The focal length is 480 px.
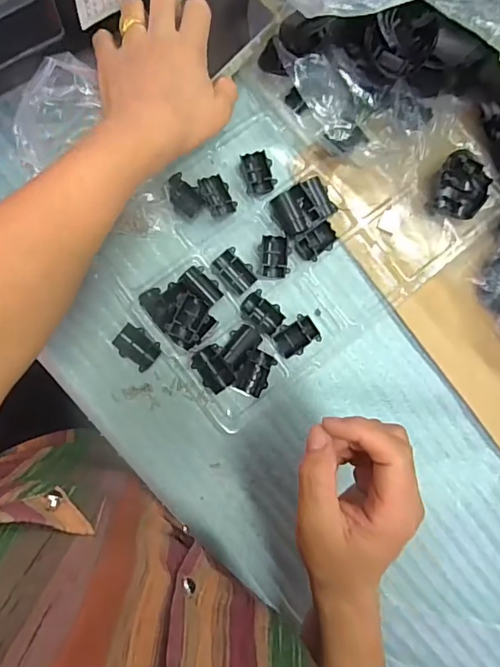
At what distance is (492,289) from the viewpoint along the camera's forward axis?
0.46 m

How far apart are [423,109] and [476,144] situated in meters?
0.07

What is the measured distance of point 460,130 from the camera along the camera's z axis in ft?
1.58

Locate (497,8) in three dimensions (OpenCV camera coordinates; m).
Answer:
(0.171, -0.227, 0.352)

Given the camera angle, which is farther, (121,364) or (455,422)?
(455,422)

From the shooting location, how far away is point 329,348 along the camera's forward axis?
44.4 cm

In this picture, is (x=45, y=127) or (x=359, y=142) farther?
(x=359, y=142)

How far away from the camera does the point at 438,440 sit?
0.46 metres

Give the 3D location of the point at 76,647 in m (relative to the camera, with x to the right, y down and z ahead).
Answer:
(-0.073, 0.132, 0.197)

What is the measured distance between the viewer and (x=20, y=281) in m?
0.28

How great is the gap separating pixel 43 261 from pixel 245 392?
0.647ft

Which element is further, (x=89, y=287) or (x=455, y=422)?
(x=455, y=422)

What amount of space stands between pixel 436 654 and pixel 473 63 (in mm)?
516

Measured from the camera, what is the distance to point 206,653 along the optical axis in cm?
23.4

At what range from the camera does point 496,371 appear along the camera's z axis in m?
0.48

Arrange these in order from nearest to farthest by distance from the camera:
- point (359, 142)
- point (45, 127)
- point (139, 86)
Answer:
1. point (139, 86)
2. point (45, 127)
3. point (359, 142)

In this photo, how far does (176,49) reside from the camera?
0.36 m

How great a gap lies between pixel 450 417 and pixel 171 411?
25.7 centimetres

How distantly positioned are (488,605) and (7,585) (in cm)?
42.7

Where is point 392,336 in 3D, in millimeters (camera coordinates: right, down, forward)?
(129, 3, 456)

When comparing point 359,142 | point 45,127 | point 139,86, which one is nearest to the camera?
point 139,86

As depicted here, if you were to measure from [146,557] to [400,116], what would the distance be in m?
0.41

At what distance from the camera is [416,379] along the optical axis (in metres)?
0.46
